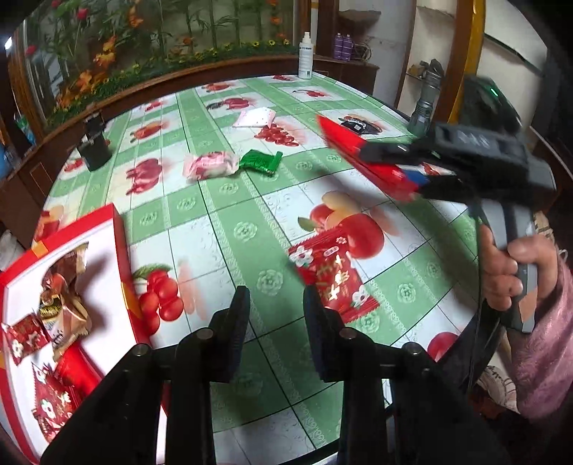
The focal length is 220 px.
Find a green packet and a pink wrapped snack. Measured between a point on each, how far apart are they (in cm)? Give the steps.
Green packet: pixel (260, 161), depth ≈ 25.6 cm
Pink wrapped snack: pixel (210, 165), depth ≈ 24.1 cm
Gap across the image ≈ 5.8 cm
Depth gap = 25.6 - 24.1 = 1.5 cm
Straight-line distance = √(gap across the image² + depth gap²) = √(5.8² + 1.5²) = 6.0 cm
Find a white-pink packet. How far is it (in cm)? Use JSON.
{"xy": [254, 118], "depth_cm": 33.6}
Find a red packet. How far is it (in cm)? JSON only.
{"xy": [358, 157], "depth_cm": 16.0}
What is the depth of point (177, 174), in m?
0.268
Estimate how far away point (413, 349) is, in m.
0.063
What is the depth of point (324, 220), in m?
0.219
